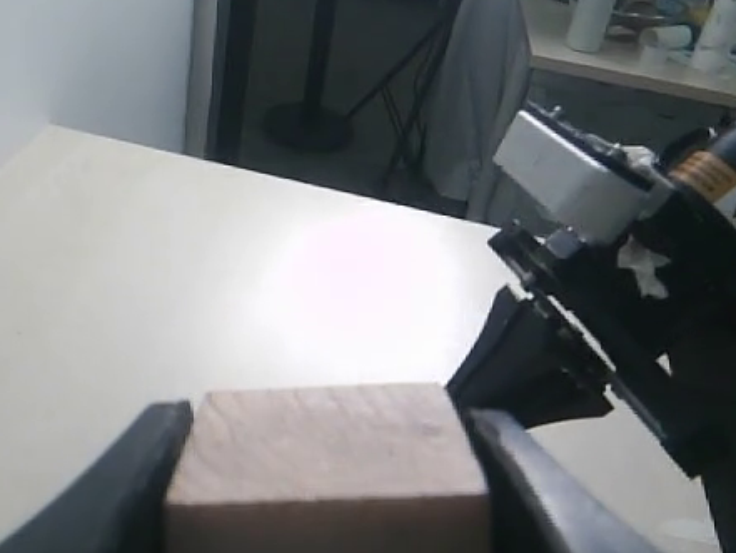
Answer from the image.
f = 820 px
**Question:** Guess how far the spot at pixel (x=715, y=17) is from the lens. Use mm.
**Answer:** about 1620 millimeters

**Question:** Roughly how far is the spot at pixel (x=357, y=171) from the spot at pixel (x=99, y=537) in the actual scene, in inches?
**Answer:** about 97.6 inches

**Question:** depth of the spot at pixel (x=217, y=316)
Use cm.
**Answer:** about 71.4 centimeters

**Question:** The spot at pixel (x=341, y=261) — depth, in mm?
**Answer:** about 826 millimeters

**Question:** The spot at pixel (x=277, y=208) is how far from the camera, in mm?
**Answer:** about 888 millimeters

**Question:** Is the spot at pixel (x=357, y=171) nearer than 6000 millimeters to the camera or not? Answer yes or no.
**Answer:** yes

